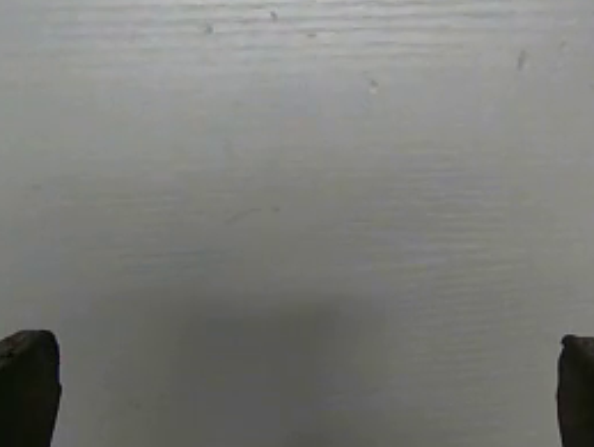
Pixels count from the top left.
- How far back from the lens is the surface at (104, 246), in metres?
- About 0.268 metres.
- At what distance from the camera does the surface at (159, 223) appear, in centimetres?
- It's roughly 26.7 centimetres from the lens.
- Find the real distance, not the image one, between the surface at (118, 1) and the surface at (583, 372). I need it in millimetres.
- Roughly 176 millimetres in a straight line.
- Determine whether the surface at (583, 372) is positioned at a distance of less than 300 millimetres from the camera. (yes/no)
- Yes
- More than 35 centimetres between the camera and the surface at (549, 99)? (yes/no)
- No
